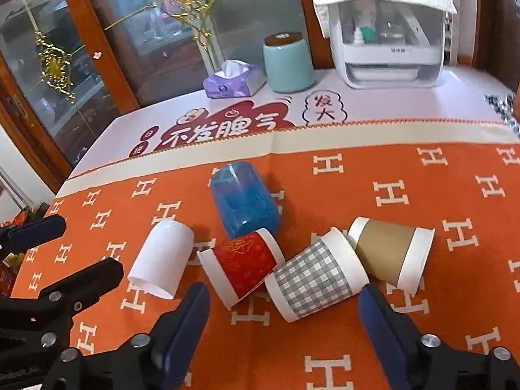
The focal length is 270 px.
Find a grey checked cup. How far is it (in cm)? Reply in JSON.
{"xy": [317, 280], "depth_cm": 23.8}
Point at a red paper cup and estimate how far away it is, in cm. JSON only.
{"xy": [244, 267], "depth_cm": 26.6}
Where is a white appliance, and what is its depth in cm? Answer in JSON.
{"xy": [389, 38], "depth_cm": 44.3}
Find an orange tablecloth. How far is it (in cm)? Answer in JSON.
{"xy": [467, 314], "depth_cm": 23.5}
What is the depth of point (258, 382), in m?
0.24
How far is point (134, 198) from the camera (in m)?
0.47
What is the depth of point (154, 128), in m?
0.64
